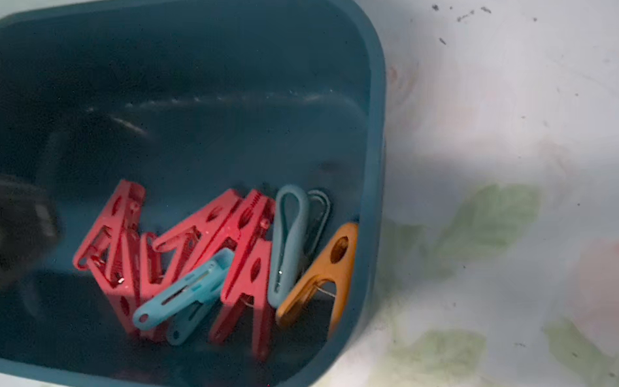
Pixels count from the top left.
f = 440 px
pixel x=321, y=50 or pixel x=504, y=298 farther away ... pixel x=321, y=50
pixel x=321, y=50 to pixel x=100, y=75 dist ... 14.6 centimeters
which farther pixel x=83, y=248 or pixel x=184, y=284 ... pixel x=83, y=248
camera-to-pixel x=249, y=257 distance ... 22.3 centimeters
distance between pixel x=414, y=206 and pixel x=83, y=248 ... 18.9 centimeters
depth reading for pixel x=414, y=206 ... 22.1 centimeters
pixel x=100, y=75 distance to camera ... 28.4 centimeters
